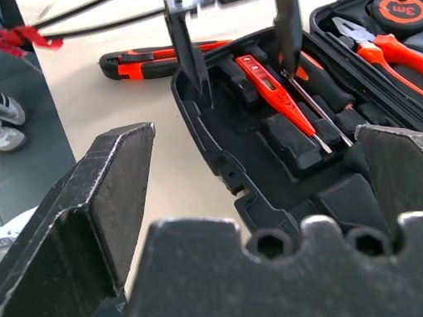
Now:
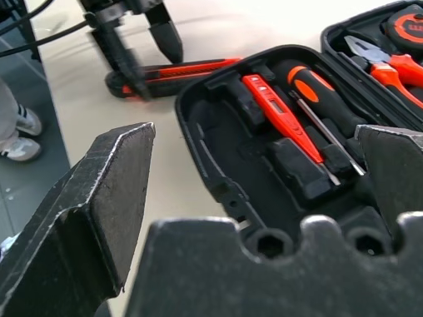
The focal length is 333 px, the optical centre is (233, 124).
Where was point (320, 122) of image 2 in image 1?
[310, 99]
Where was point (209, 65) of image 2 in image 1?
[201, 46]
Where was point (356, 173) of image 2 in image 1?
[345, 145]
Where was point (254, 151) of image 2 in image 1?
[249, 126]
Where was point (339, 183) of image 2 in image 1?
[329, 152]
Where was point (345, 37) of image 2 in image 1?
[333, 19]
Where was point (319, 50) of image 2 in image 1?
[308, 30]
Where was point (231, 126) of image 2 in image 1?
[226, 104]
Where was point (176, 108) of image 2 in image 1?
[172, 88]
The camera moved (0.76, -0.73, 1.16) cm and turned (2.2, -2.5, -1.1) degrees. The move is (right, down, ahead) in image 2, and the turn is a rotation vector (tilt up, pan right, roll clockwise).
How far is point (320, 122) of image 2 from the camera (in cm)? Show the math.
Match in image 1: (310, 99)
Lens distortion: small
With the camera's turn undone = (310, 99) rotated by (-2.2, 2.5, 1.1) degrees = (326, 113)
Disparity in y = 113 - 122 = -9 px, too small to triangulate
Depth ≈ 24.1 cm
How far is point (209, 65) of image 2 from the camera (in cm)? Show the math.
Match in image 1: (201, 46)
Lens distortion: small
With the camera's turn undone = (201, 46) rotated by (-2.2, 2.5, 1.1) degrees = (217, 59)
Disparity in x = 217 - 209 = 8 px, too small to triangulate
Depth ≈ 30.3 cm
